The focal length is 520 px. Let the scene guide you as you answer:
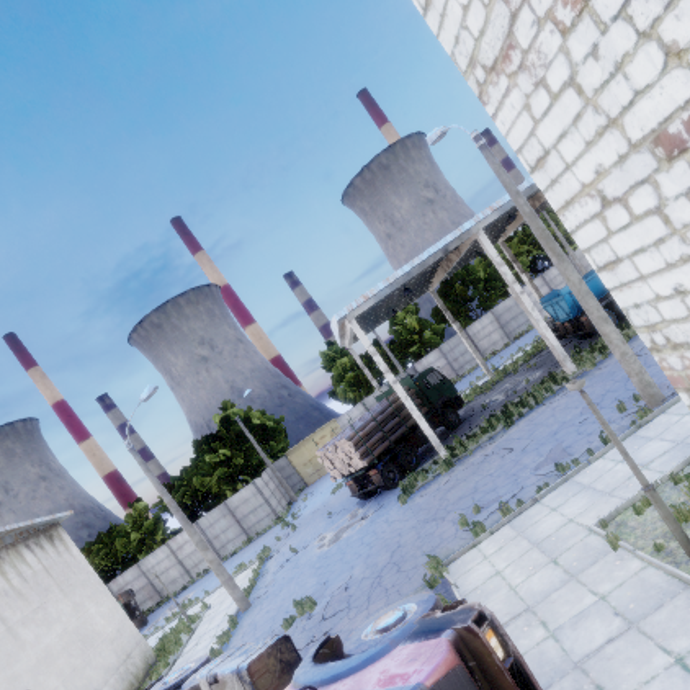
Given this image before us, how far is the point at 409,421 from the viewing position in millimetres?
26784

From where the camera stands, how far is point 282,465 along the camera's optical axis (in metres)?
49.0

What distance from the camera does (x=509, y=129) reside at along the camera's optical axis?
5.73 metres

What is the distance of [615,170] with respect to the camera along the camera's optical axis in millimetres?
4616

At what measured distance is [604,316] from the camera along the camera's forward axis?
1411 cm

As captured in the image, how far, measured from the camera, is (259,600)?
2172 cm

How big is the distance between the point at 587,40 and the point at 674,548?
25.4ft

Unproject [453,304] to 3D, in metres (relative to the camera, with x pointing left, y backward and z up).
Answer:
(-10.58, -50.80, 3.50)

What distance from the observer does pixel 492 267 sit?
2081 inches

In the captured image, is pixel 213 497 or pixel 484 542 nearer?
pixel 484 542

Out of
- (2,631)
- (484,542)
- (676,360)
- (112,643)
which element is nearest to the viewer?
(676,360)

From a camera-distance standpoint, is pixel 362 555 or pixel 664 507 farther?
pixel 362 555

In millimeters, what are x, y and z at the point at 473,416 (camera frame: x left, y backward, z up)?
(-7324, -29102, -4191)

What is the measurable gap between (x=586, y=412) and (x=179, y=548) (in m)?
33.9

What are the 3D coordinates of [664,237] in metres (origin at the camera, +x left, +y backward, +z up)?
(-2.74, -4.51, 0.88)

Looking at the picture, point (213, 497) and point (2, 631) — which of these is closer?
point (2, 631)

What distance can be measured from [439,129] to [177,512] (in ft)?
58.4

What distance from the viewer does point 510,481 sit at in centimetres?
1572

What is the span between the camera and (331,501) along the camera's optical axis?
109 ft

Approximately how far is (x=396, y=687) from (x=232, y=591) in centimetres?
2017

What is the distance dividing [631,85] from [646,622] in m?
6.97

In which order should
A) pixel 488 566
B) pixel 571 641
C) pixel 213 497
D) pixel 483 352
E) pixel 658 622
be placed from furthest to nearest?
pixel 483 352 → pixel 213 497 → pixel 488 566 → pixel 571 641 → pixel 658 622

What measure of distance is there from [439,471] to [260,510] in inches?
884
